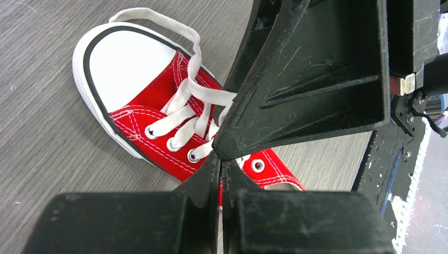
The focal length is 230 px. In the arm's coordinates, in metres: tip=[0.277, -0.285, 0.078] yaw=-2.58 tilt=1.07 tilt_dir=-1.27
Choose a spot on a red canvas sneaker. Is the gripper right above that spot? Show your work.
Red canvas sneaker: pixel (151, 94)
Where the gripper would land: (219, 155)
Offset right in the image ≈ -0.040 m
Offset up in the image ≈ 0.041 m
Image right, in the arm's axes = (cos(yaw), sin(yaw)) = (cos(-2.58), sin(-2.58)) = (-0.846, -0.533)
Image up, in the arm's axes = (-sin(yaw), cos(yaw)) = (0.533, -0.846)
Move = offset right * image right + offset up * image up = -0.040 * (-0.846, -0.533) + 0.041 * (0.533, -0.846) = (0.056, -0.013) m
Target = tip + move = (0.277, -0.285) + (0.056, -0.013) = (0.333, -0.298) m
Distance to move = sqrt(0.056^2 + (-0.013)^2) = 0.057 m
Lined up (within 0.02 m)? 0.057 >= 0.02, so no
